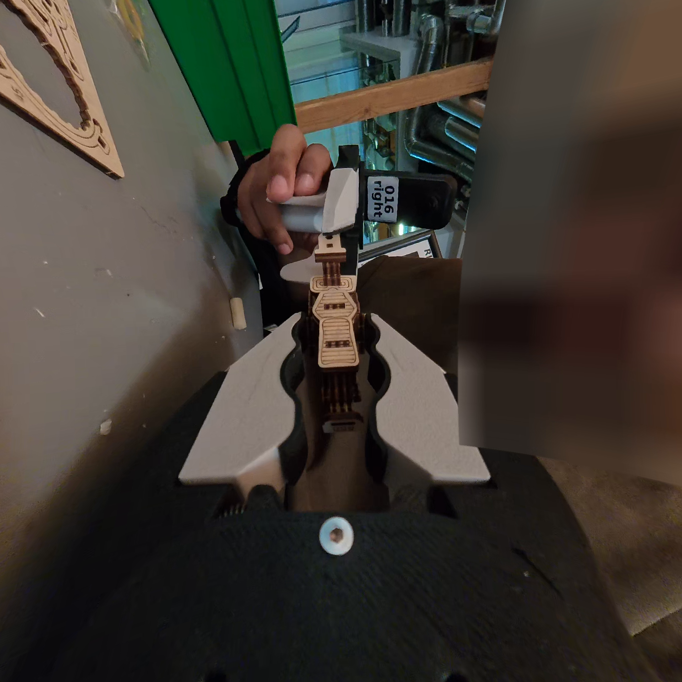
range offset the spot at pixel [252, 344] behind the spot at pixel [184, 428] = 18.9cm.
more remote of the spot at pixel [405, 128] and the spot at pixel [227, 34] = The spot at pixel [405, 128].
closer one (the spot at pixel [394, 191], the spot at pixel [493, 478]) = The spot at pixel [493, 478].
range to the spot at pixel [172, 62] = 26.0cm.
3D dist the spot at pixel [493, 478] to the spot at pixel [405, 128] = 454.7cm.
range the spot at pixel [227, 34] to the spot at pixel [172, 62] = 5.7cm.
